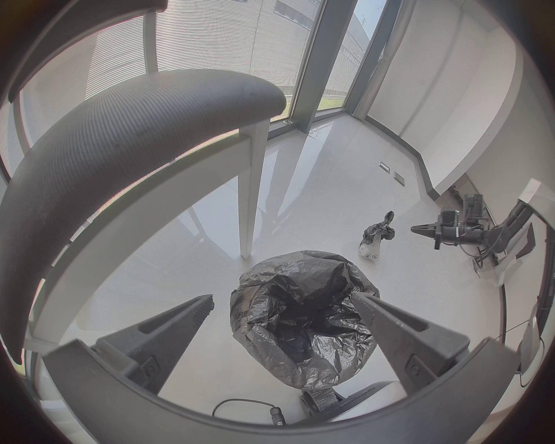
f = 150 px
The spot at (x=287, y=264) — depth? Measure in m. It's about 0.228 metres away.
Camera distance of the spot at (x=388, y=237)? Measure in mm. 479 millimetres or so.
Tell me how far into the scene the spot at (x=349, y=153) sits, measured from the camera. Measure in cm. About 104.6 centimetres.
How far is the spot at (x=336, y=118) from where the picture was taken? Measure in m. 1.506 metres from the camera.
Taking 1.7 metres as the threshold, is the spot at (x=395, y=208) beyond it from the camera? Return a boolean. False
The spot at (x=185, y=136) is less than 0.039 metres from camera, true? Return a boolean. False
